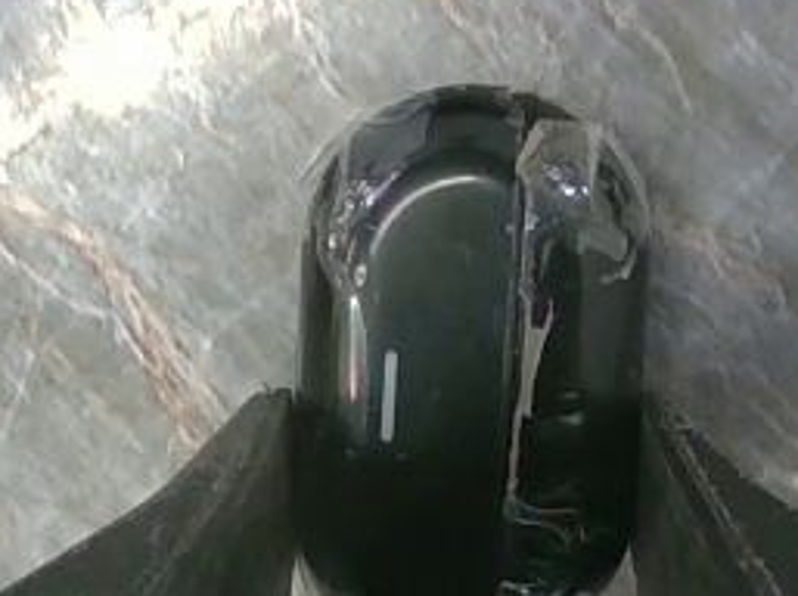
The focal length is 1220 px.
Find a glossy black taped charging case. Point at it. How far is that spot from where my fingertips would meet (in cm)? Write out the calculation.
Where the fingertips would meet: at (469, 427), depth ≈ 14.9 cm
Glossy black taped charging case: at (470, 377), depth ≈ 13.0 cm
Ahead = object depth - fingertip depth = 13.0 - 14.9 = -1.9 cm
Right of the fingertips ≈ 0.0 cm
Down from the fingertips ≈ -0.8 cm
Distance = √(ahead² + right² + down²) = √((-1.9)² + 0.0² + (-0.8)²) = 2.1 cm
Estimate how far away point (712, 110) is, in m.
0.148
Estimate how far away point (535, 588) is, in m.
0.134
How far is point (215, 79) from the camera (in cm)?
15.3
